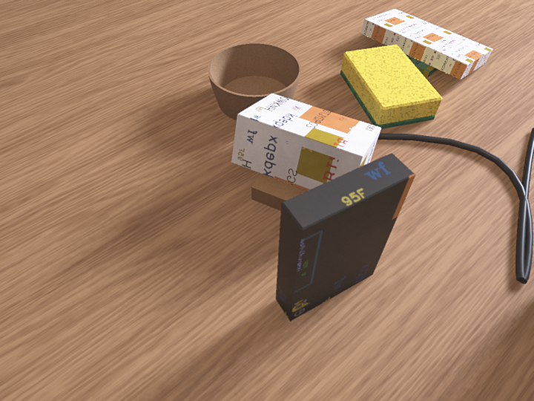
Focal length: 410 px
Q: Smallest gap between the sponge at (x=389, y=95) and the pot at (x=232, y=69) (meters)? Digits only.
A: 0.06
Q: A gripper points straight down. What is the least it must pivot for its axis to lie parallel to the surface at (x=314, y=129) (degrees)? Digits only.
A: 71
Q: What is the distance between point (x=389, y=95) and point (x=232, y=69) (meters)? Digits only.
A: 0.18
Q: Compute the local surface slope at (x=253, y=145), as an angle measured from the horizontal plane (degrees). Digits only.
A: 71
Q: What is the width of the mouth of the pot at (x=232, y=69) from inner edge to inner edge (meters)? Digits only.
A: 0.10
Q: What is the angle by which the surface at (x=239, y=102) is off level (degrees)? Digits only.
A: 81
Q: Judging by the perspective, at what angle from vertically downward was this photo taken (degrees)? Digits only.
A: 39
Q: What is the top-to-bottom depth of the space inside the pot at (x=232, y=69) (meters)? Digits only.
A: 0.04
